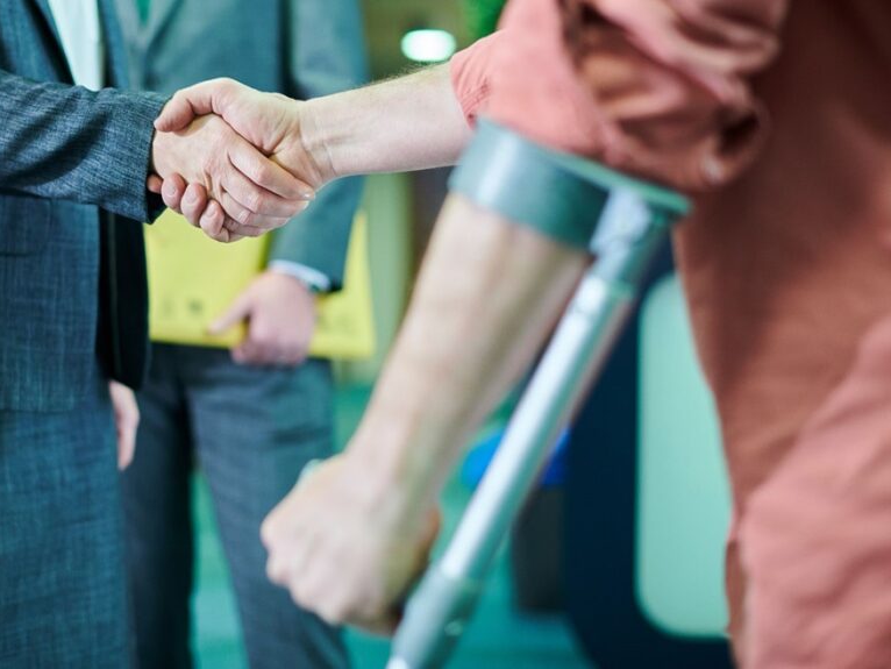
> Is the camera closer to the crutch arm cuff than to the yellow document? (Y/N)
Y
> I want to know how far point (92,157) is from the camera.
about 1.19 metres
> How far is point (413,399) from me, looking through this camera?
about 0.83 metres
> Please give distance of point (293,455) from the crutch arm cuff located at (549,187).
about 0.96 metres
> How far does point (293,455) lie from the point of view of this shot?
about 1.74 metres
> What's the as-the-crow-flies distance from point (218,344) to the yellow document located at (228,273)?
about 0.08 metres
